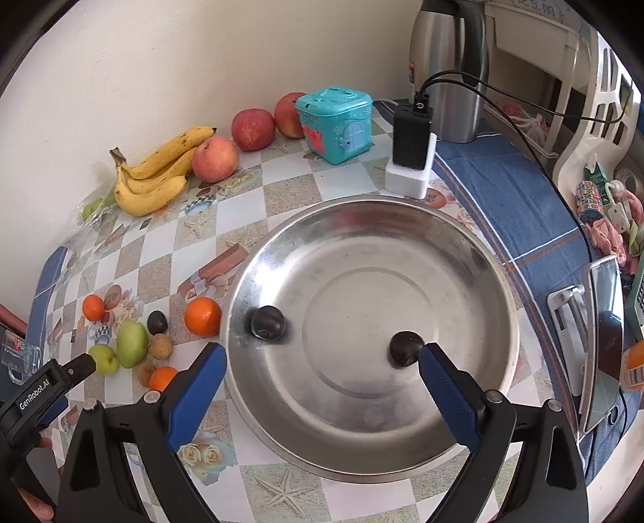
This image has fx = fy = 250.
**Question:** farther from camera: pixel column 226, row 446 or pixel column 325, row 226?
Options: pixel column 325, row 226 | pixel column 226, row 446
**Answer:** pixel column 325, row 226

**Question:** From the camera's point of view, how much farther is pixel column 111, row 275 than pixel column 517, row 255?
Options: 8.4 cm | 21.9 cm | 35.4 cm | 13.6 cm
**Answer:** 8.4 cm

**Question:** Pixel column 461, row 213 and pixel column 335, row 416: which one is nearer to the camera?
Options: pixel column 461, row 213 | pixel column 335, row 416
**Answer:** pixel column 335, row 416

